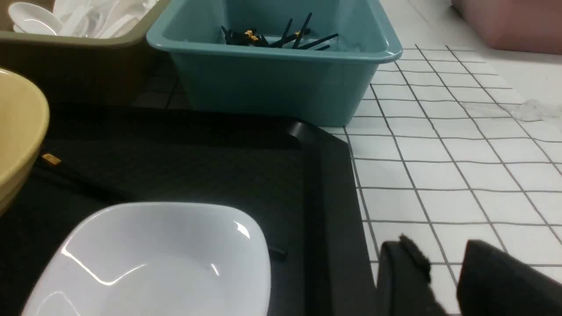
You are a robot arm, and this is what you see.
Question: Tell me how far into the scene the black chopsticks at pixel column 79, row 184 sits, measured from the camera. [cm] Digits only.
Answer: 34.0

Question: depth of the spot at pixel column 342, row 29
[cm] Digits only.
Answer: 57.8

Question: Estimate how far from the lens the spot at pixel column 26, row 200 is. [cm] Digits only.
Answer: 32.2

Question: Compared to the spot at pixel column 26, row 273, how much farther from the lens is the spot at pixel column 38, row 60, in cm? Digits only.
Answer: 10.0

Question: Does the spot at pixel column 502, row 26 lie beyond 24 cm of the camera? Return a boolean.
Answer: True

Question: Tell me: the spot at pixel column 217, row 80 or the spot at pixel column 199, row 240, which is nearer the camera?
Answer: spot at pixel column 199, row 240

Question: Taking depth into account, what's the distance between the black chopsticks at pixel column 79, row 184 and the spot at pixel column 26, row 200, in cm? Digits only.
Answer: 4.0

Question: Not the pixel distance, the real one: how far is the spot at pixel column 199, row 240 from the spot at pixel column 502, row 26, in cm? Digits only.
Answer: 56.3

